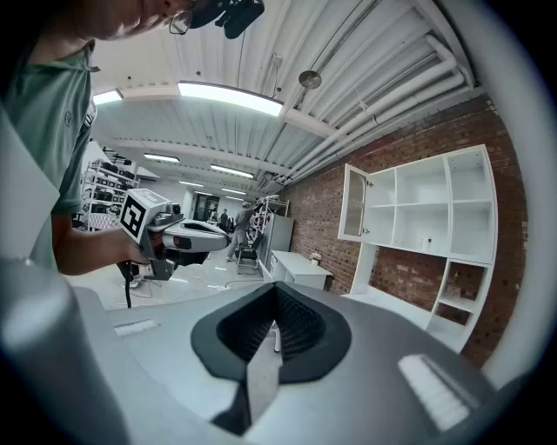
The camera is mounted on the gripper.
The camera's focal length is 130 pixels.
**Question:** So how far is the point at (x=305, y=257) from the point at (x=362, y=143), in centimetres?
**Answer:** 217.1cm

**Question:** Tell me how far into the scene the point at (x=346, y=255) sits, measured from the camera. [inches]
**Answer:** 62.4in

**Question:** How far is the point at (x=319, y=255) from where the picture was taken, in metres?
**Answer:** 2.061m

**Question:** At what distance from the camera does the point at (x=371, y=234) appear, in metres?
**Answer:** 1.094m

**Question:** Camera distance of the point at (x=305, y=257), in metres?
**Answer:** 2.534m

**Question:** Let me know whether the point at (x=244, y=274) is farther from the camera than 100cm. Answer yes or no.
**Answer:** Yes

